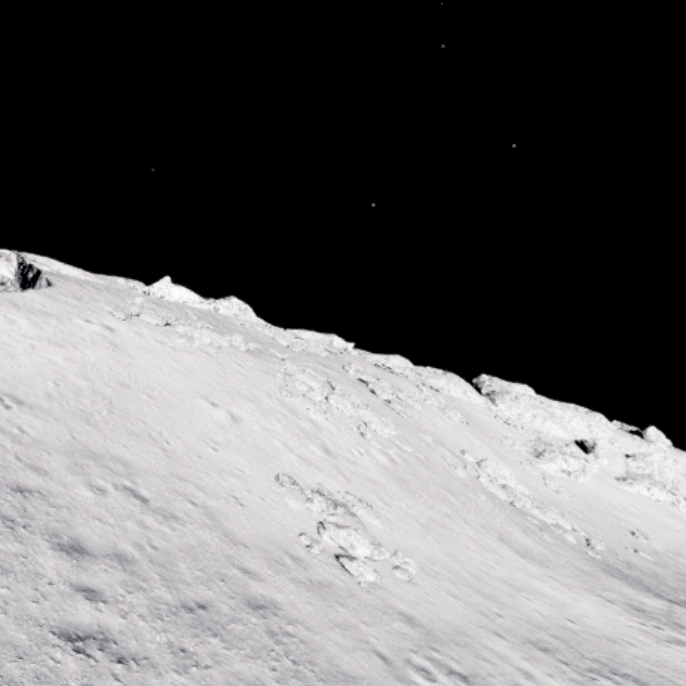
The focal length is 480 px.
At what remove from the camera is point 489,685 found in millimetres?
12220

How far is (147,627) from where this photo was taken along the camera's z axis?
8.48 metres

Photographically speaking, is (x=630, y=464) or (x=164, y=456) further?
(x=630, y=464)

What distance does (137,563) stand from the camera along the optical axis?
994 centimetres

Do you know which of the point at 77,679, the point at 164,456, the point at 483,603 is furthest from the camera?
the point at 483,603

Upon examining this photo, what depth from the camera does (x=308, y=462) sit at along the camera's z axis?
20.3 meters

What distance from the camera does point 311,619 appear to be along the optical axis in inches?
442

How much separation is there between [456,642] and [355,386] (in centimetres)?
2268

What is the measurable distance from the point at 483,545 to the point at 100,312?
22.7m

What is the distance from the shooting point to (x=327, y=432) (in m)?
24.3

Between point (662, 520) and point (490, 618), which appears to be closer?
point (490, 618)

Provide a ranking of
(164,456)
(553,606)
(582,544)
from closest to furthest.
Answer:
1. (164,456)
2. (553,606)
3. (582,544)

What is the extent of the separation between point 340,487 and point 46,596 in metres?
12.8

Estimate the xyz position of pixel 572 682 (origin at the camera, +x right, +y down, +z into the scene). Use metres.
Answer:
(6.31, 9.48, 14.41)

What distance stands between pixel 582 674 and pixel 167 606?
1283 centimetres

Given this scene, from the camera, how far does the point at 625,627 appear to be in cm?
2067

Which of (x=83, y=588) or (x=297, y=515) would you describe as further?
(x=297, y=515)

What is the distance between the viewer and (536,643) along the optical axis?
15.7m

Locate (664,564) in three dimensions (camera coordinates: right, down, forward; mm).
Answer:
(23976, 16716, 39227)

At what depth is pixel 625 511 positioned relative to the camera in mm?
51491

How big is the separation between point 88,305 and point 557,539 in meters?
30.1

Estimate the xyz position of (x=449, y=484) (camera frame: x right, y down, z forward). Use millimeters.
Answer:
(5530, 7581, 26472)

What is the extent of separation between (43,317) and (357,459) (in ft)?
54.6
